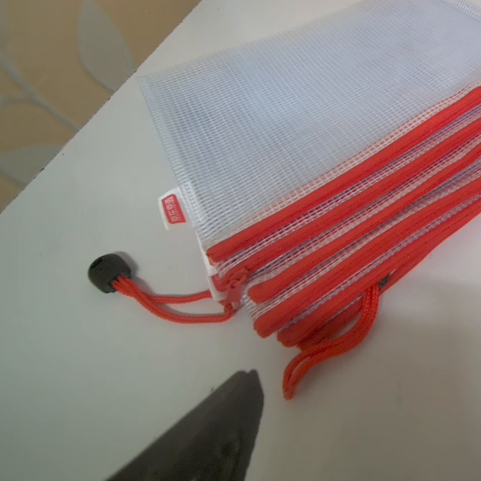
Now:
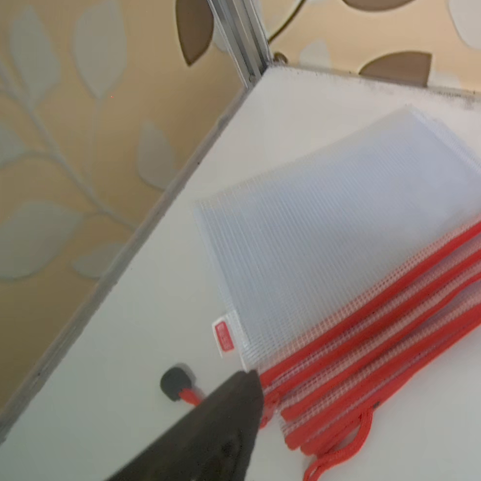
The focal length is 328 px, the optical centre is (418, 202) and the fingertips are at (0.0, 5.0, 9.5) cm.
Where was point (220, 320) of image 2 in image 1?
[169, 193]
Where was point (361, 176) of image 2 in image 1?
[354, 46]
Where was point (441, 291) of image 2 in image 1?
[464, 147]
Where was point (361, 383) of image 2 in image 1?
[359, 254]
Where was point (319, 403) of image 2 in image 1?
[302, 279]
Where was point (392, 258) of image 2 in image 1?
[396, 116]
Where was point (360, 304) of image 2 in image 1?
[355, 164]
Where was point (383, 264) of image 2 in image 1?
[385, 122]
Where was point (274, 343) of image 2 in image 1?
[240, 212]
